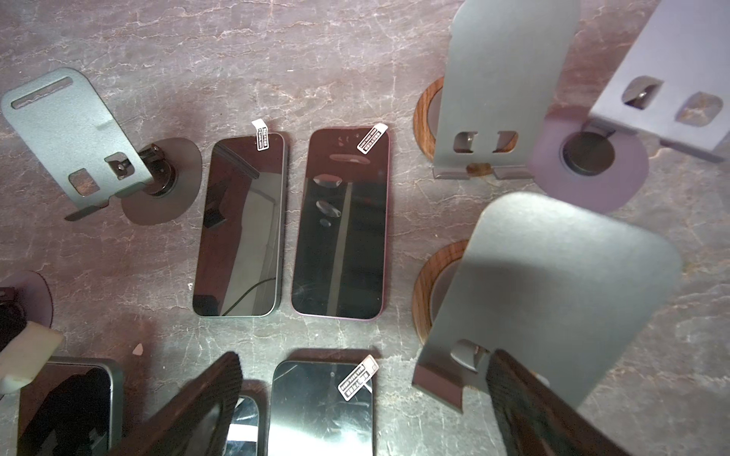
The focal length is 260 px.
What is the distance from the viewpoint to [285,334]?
0.640 ft

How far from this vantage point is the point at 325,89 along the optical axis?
249 millimetres

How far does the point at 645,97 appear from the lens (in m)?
0.138

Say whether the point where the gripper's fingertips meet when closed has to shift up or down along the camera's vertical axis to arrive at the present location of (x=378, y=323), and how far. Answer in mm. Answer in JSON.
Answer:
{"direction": "down", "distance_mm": 20}

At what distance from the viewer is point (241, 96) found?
0.260 m

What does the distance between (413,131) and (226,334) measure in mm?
219

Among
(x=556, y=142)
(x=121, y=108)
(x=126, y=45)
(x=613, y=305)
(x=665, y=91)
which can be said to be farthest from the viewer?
(x=126, y=45)

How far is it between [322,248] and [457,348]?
0.373 ft

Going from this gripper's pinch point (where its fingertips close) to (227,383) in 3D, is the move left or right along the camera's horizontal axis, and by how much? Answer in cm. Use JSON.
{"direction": "left", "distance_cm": 4.4}

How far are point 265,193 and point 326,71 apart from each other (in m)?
0.130

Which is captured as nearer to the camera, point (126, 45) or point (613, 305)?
point (613, 305)

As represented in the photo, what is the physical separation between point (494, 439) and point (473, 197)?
0.153m

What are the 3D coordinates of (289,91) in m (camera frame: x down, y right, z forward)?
(-0.120, -0.070, 0.254)

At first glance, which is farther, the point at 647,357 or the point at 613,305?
the point at 647,357

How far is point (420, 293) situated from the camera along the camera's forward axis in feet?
0.602

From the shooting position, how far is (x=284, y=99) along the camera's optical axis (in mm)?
252

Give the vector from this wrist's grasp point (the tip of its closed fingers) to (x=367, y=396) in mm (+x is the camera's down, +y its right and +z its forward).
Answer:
(57, 6, 74)

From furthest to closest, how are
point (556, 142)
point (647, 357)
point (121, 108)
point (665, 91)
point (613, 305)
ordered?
point (121, 108) → point (556, 142) → point (647, 357) → point (665, 91) → point (613, 305)

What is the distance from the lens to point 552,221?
0.324 feet

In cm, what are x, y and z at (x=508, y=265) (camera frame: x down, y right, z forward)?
(1.7, 6.2, 10.8)

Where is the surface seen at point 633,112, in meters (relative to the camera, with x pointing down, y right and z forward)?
(-0.056, 0.150, 0.141)

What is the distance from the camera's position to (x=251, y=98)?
258 millimetres

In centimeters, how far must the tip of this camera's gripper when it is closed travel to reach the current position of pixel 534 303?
7.7

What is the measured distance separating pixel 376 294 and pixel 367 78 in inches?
7.39

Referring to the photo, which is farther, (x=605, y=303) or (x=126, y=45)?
(x=126, y=45)

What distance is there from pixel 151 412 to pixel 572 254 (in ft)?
0.930

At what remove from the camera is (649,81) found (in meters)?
0.136
